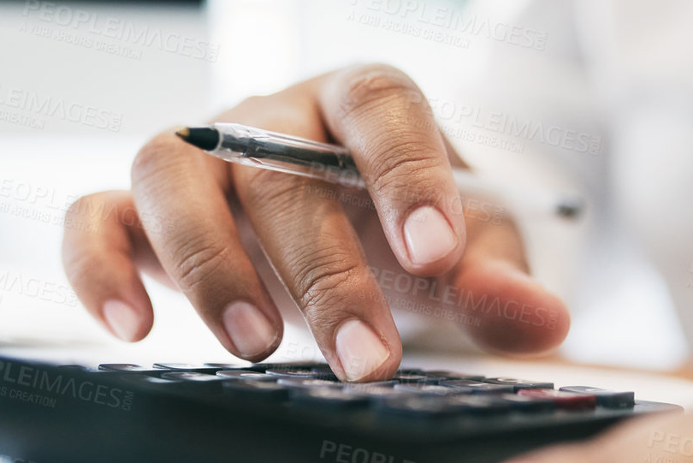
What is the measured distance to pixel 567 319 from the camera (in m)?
0.40

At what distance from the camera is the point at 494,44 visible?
2.30ft

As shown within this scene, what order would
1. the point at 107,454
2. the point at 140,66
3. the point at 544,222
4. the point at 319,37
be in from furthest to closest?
the point at 319,37 > the point at 140,66 > the point at 544,222 > the point at 107,454

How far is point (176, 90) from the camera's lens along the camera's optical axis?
0.73 meters

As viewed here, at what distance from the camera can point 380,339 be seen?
32cm

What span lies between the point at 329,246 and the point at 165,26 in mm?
406

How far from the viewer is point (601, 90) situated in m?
0.67

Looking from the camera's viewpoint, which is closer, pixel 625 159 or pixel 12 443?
pixel 12 443

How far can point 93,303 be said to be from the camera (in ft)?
1.29

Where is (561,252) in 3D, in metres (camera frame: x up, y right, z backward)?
(-0.01, 0.15, -0.65)

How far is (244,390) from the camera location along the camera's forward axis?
0.75 ft

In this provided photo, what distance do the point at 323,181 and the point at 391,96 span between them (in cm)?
4

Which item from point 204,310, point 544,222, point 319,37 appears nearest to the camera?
point 204,310

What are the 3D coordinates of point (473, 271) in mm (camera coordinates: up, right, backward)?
(-18, 58, -439)

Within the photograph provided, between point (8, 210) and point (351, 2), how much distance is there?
142cm

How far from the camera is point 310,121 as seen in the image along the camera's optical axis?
42 cm

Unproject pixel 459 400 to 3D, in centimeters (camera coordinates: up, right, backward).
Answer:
(-4, 3, -24)

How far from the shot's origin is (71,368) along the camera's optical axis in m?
0.22

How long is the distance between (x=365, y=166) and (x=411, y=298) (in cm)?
15

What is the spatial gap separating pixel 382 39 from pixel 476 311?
5.76 feet

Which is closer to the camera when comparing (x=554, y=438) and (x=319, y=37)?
(x=554, y=438)

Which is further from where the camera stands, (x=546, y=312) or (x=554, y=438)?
(x=546, y=312)

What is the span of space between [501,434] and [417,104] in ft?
0.60
